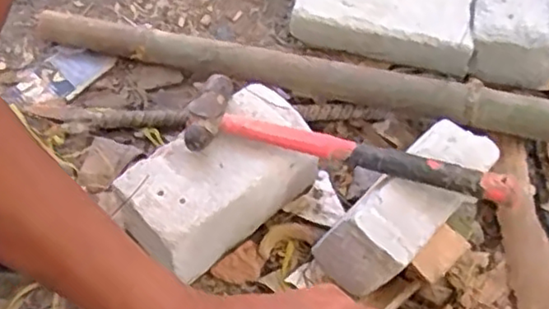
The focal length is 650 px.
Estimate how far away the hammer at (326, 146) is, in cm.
63.2
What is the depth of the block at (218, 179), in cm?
67.4
